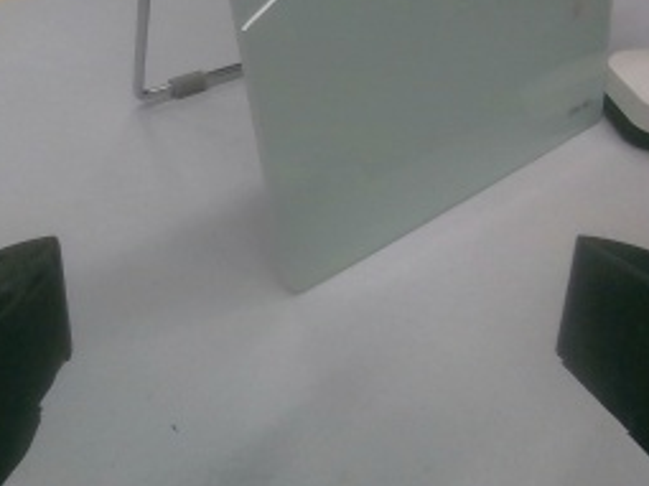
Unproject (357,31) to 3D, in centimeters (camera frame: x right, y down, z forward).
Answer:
(1.0, -6.9, 18.1)

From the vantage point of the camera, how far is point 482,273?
21.8 centimetres

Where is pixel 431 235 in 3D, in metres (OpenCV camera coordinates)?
(0.042, -0.003, 0.231)

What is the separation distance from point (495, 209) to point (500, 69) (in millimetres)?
59

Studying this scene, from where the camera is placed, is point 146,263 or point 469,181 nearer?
point 146,263

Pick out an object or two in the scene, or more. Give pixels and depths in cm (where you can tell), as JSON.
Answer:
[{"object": "wire stand", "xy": [143, 47]}, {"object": "board", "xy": [408, 82], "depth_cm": 20.4}]

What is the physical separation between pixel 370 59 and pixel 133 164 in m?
0.12

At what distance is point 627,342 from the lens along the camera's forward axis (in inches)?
3.27

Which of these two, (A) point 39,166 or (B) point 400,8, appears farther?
(A) point 39,166

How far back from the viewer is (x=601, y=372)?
0.291 feet

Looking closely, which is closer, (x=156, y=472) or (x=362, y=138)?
(x=156, y=472)

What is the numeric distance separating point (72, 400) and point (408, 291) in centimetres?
12.0

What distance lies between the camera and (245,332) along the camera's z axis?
0.612 feet

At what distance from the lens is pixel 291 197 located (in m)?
0.18

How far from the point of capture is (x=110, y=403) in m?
0.16

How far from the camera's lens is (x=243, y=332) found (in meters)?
0.19

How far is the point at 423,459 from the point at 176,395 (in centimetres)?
7.4

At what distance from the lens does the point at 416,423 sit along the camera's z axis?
0.17 m
